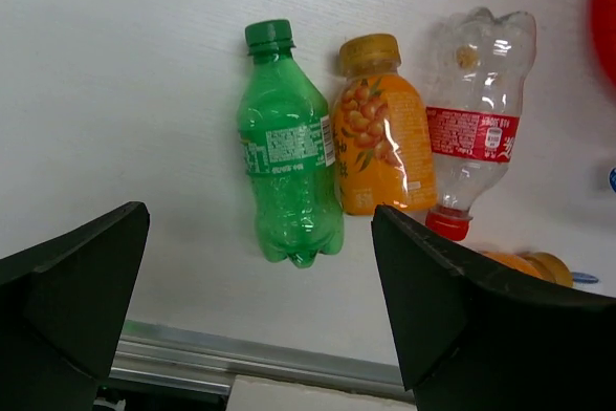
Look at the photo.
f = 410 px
The TCP must translate sideways to align with the orange bottle at (381, 138), by 7.0 centimetres to the right.
Measured at the fingertips, my distance to the gold cap at (377, 46) is 16.3 centimetres.
Along the gripper's pointing direction, the green bottle at (282, 115) lies ahead of the fingertips by 9.9 centimetres.
In the pointing direction, the distance still to close between the jaws and the orange bottle at (381, 138) is 8.9 centimetres.
To line up with the red label, the gripper must shift right.
